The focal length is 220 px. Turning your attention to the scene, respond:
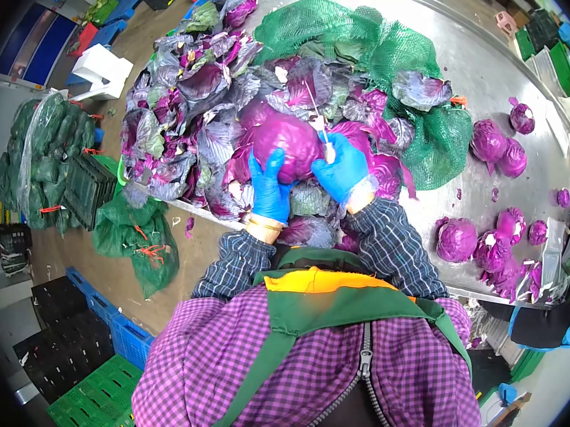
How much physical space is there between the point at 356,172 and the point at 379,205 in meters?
0.06

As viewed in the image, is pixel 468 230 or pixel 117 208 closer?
pixel 468 230

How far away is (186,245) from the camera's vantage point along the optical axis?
4.771 ft

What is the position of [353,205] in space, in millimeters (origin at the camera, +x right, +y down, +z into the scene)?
(94, -11, 289)

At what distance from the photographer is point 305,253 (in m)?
0.41

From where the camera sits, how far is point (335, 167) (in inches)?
11.72

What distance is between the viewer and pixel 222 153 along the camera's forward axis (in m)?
0.56

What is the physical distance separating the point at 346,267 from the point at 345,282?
11.4 centimetres

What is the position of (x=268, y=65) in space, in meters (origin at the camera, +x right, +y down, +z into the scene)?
(-0.047, -0.398, 0.491)

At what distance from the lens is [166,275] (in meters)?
1.28

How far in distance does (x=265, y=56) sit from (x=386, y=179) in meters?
0.42

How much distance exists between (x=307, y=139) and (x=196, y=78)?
0.40 metres

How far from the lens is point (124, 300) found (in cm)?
155.6

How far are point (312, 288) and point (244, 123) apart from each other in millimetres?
401

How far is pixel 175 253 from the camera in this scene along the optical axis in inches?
56.93

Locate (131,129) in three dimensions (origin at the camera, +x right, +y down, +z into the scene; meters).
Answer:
(-0.514, -0.275, 0.554)

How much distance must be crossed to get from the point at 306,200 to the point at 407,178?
0.22 m

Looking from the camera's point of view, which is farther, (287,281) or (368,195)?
(368,195)

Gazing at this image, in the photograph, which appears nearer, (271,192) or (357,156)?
(357,156)

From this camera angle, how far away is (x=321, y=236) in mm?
504

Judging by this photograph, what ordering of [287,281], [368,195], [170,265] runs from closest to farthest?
1. [287,281]
2. [368,195]
3. [170,265]

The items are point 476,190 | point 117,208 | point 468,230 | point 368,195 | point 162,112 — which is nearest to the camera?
point 368,195

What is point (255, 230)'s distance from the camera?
36.3 cm
